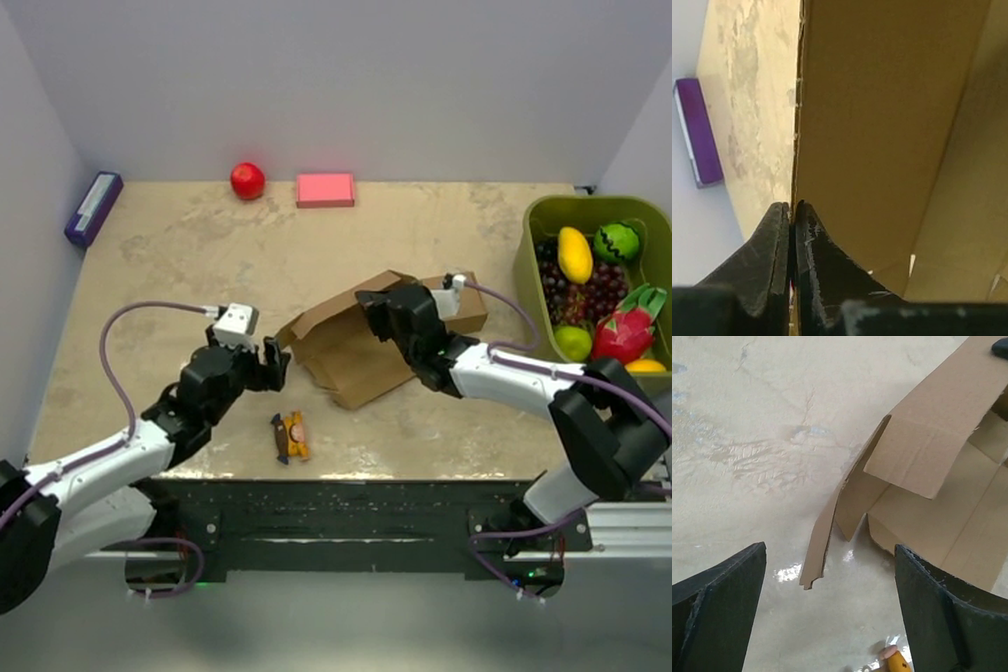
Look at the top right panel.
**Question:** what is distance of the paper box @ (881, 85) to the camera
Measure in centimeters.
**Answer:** 17.2 cm

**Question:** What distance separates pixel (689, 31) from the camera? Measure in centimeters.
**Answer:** 66.9 cm

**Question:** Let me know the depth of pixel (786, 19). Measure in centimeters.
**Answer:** 42.6 cm

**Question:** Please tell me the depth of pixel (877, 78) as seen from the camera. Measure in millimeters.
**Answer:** 169 mm

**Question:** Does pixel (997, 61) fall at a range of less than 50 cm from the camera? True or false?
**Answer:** True

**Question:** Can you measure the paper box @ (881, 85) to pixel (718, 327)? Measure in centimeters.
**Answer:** 14.7 cm

